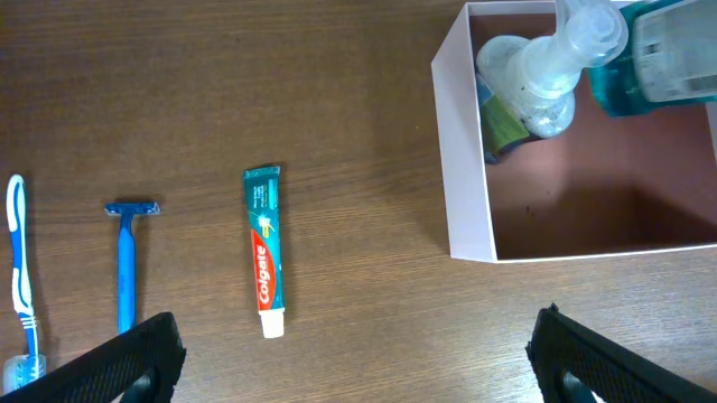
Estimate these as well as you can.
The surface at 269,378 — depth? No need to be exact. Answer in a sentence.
The distance from the camera to the surface at 269,378 is 31 centimetres.
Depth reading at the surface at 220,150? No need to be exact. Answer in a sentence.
The camera is separated from the surface at 220,150 by 33 centimetres.
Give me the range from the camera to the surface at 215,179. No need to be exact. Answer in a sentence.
The picture puts the surface at 215,179 at a depth of 33 centimetres.
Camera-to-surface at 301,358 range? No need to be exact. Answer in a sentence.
Seen from the camera, the surface at 301,358 lies at a depth of 31 centimetres.
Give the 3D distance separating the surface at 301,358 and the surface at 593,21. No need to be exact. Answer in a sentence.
The segment joining the surface at 301,358 and the surface at 593,21 has a length of 31 centimetres.
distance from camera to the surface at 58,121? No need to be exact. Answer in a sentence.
The range from the camera to the surface at 58,121 is 32 centimetres.
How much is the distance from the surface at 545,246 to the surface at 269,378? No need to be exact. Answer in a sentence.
In the real scene, the surface at 545,246 and the surface at 269,378 are separated by 28 centimetres, point to point.
